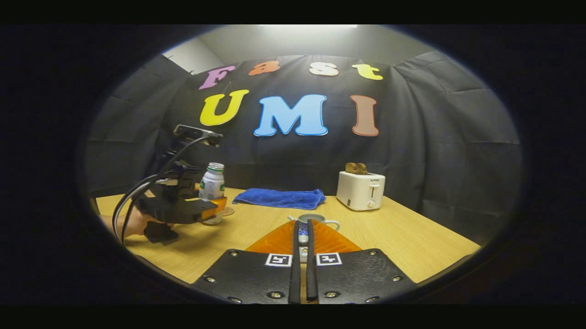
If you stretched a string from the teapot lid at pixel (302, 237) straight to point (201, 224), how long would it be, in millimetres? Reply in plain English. A straight line from the teapot lid at pixel (302, 237) to point (201, 224) would be 336 mm long.
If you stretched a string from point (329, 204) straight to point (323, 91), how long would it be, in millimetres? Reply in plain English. A straight line from point (329, 204) to point (323, 91) would be 621 mm long.
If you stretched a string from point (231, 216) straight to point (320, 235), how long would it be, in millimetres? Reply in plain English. A straight line from point (231, 216) to point (320, 235) would be 374 mm long.
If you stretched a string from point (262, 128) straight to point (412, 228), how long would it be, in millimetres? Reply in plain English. A straight line from point (262, 128) to point (412, 228) would be 754 mm long.
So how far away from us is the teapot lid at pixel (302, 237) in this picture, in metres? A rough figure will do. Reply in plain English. From where the picture was taken, the teapot lid at pixel (302, 237) is about 0.11 m away.
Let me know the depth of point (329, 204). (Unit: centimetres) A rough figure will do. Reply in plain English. The range from the camera to point (329, 204) is 57 cm.
